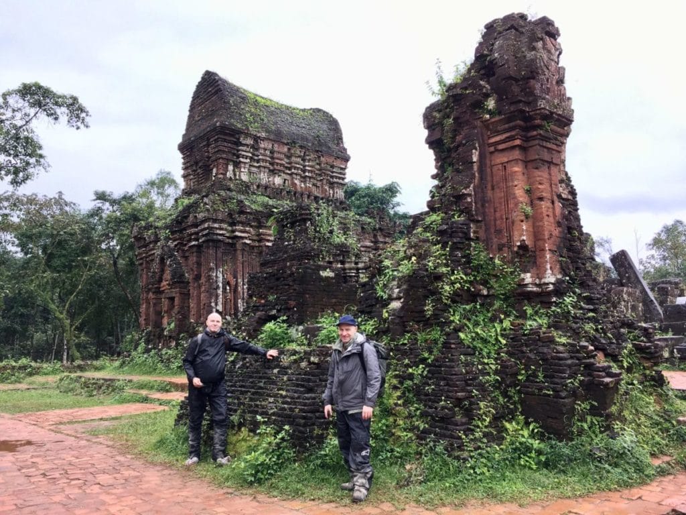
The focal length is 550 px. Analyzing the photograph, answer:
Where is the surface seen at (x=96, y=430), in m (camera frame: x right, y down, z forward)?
(-4.11, 2.88, 9.27)

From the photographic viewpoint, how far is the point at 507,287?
23.5 feet

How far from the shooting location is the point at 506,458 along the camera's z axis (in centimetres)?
555

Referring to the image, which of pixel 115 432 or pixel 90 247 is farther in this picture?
pixel 90 247

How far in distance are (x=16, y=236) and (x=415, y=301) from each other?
1184 inches

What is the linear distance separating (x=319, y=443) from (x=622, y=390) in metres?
3.66

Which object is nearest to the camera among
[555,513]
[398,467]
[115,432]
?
[555,513]

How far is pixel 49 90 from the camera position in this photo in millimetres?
18266

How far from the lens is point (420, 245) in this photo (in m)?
7.33

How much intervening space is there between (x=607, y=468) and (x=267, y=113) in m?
19.8

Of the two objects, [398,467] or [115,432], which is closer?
[398,467]

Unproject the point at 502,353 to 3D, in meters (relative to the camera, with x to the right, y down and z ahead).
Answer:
(1.85, 1.12, 6.44)

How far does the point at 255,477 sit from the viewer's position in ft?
18.2

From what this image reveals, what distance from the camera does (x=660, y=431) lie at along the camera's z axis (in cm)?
651

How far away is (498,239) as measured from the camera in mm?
7465

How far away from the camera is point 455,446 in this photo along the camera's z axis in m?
5.56

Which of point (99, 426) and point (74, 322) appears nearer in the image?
point (99, 426)

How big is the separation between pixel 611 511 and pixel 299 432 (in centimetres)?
306

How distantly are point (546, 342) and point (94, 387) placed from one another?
1436 cm

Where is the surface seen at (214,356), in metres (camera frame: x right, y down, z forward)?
(-1.51, 1.17, 6.55)

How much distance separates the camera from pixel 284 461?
5789 millimetres

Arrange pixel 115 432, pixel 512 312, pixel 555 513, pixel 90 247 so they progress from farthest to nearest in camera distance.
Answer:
1. pixel 90 247
2. pixel 115 432
3. pixel 512 312
4. pixel 555 513

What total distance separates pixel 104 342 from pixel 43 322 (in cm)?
483
